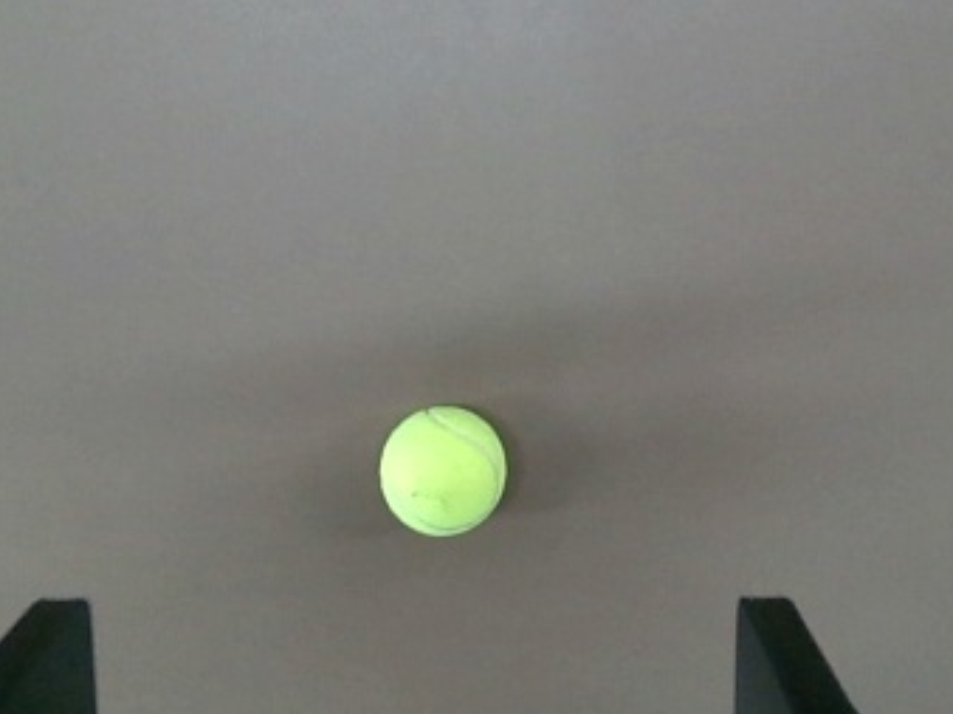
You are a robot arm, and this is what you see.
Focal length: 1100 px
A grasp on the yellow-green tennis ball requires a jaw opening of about 6.4 centimeters.
